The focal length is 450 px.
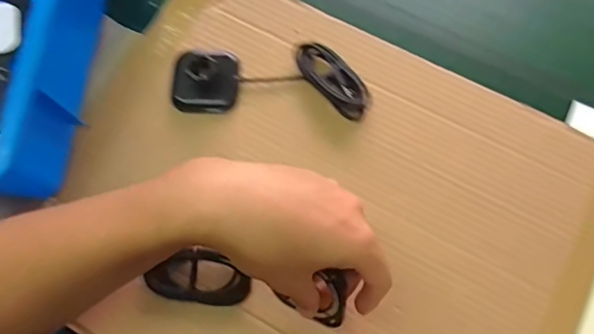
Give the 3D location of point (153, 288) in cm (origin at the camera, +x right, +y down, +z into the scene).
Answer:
(-10.8, 9.1, 33.8)

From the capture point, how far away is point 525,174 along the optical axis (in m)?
0.37

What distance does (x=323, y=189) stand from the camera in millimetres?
258

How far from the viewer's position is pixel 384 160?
383 millimetres

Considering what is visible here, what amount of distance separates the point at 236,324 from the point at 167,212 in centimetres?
14.9

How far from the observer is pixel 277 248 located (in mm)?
239

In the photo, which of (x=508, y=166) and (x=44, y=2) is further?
(x=508, y=166)

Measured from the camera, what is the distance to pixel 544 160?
0.37 meters

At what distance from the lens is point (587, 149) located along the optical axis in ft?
1.20

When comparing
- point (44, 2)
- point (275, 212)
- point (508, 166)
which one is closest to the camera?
point (275, 212)

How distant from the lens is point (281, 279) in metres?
0.25

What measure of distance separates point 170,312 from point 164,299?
0.038ft

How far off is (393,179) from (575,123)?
0.552 feet

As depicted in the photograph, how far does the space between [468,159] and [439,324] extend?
139 mm

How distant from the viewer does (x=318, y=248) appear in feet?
0.80

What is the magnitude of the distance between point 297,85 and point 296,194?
180 mm

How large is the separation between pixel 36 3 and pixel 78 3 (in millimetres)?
42

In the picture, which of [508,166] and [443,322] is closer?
[443,322]

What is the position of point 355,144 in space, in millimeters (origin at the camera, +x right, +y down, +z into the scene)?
(50, -19, 384)

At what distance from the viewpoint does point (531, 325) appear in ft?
1.08

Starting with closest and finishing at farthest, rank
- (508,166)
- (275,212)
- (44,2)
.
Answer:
(275,212)
(44,2)
(508,166)

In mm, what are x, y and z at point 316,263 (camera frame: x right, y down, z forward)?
(11, 53, 248)

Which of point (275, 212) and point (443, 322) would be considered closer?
point (275, 212)
